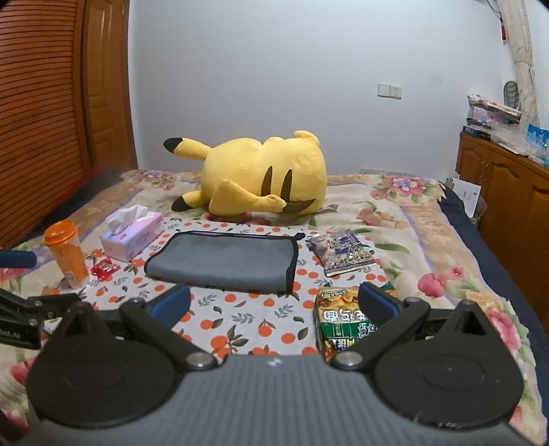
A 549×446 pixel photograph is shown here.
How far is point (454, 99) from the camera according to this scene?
1.29 metres

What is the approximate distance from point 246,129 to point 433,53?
1.47 meters

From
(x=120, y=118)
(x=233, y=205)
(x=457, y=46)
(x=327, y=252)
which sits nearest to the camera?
(x=327, y=252)

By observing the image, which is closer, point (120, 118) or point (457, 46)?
point (457, 46)

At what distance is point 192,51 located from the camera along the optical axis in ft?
4.76

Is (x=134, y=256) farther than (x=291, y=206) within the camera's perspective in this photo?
No

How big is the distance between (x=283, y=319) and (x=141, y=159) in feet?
6.79

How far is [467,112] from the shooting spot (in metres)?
1.31

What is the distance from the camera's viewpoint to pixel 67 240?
36.4 cm

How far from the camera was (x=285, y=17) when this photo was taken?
1268 millimetres

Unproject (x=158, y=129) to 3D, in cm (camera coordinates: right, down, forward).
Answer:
(-93.8, -76.9, 177.7)

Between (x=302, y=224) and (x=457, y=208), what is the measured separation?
0.61m

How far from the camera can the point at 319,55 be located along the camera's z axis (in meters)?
1.37

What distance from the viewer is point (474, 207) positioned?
4.053 ft

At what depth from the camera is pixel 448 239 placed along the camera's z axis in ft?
2.01

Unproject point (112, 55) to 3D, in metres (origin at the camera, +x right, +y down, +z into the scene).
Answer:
(-1.239, -1.290, 1.294)

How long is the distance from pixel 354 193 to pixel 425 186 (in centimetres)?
32.4

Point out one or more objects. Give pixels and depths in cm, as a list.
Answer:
- green snack bag [340,323]: 33.0 cm
